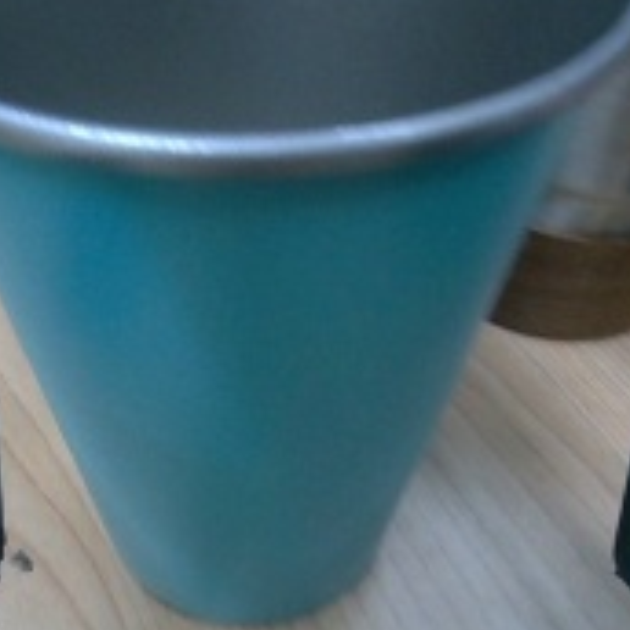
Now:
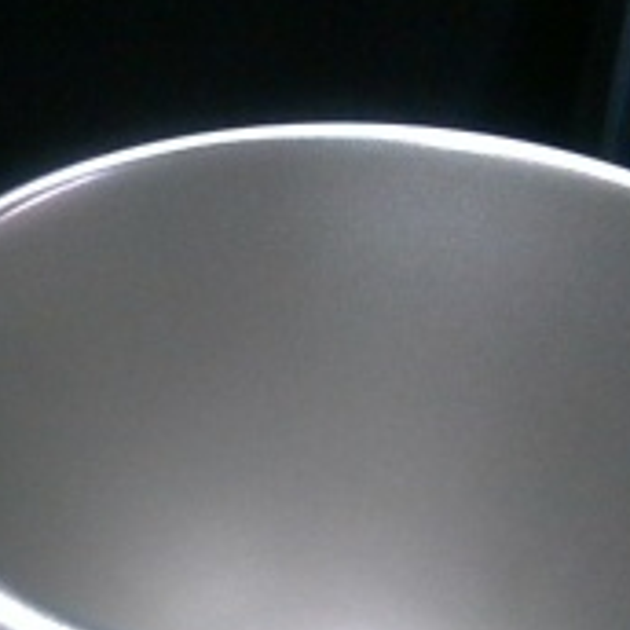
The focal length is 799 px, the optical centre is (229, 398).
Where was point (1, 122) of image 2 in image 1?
out of view
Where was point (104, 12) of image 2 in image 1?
out of view
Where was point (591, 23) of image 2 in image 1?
out of view
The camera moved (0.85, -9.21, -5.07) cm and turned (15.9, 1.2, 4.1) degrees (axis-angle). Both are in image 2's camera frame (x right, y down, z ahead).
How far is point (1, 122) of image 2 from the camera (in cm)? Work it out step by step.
Same point in image 1: out of view, so can't triangulate
Depth by eye ≈ 92.1 cm
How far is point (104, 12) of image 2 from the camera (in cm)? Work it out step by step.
Same point in image 1: out of view, so can't triangulate
Depth by eye ≈ 93.1 cm
